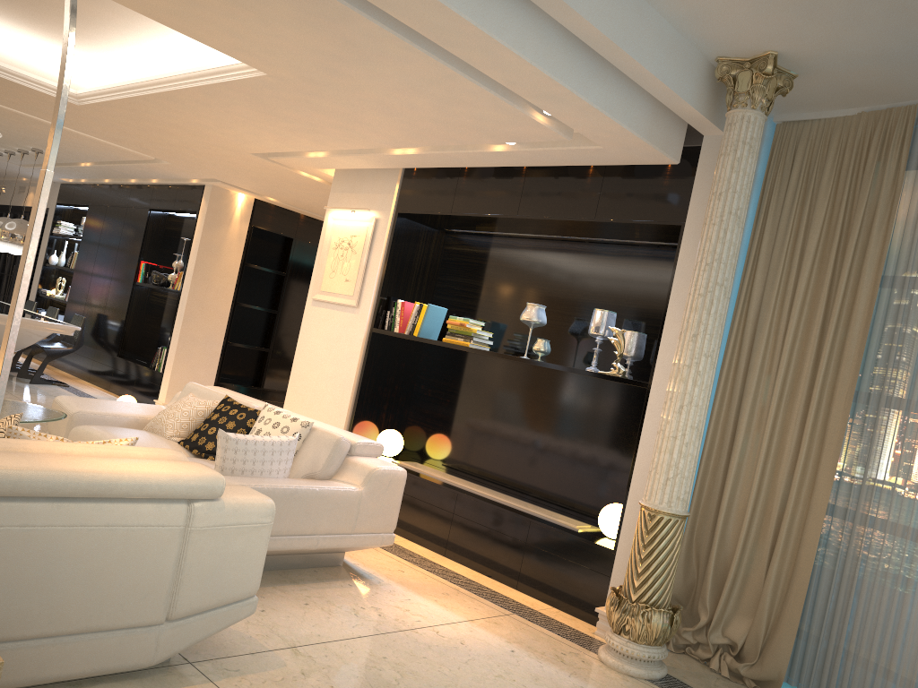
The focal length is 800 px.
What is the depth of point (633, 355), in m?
4.926
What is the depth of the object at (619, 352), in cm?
479.1
